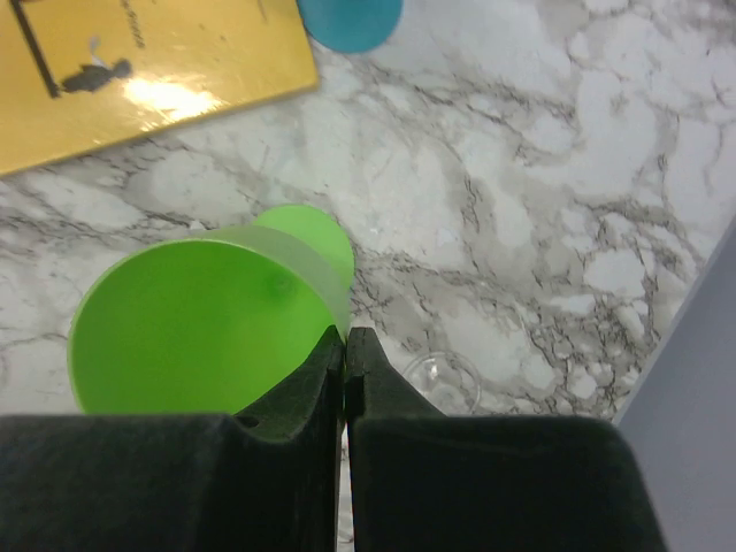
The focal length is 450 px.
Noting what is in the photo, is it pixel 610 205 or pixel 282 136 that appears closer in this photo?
pixel 282 136

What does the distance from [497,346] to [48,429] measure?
0.35 m

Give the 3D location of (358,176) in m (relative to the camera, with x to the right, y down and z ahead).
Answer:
(-0.009, -0.072, 0.323)

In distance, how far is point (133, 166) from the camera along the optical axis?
0.30 meters

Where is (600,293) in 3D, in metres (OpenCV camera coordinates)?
(0.188, 0.013, 0.367)

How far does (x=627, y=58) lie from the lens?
1.117 feet

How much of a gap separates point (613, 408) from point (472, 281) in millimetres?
175

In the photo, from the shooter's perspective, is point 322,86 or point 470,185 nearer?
point 322,86

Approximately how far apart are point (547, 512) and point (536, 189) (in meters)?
0.34

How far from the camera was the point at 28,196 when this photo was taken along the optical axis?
29.2cm

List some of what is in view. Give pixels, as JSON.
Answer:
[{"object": "green glass", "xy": [197, 323]}]

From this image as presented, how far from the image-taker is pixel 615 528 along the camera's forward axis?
30mm

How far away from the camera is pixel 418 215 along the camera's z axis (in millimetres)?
334

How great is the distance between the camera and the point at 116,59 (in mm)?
276

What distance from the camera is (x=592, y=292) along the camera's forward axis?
0.37 m

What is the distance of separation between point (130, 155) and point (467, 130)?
0.767 ft

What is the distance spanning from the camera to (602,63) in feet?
1.11

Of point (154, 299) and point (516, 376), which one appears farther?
point (516, 376)
